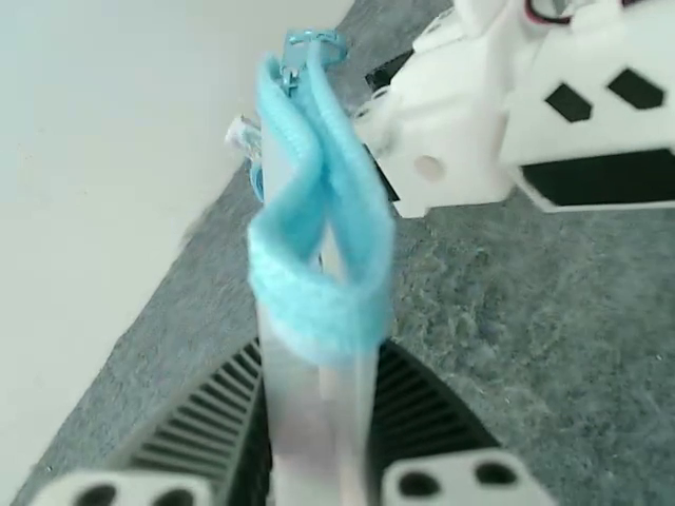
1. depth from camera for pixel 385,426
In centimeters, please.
9.2
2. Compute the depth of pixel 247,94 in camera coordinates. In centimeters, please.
56.5
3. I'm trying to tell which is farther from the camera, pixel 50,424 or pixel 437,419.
pixel 50,424
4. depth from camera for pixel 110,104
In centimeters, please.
47.2
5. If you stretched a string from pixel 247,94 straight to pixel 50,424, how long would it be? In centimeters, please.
43.4
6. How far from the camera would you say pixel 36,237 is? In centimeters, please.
47.7
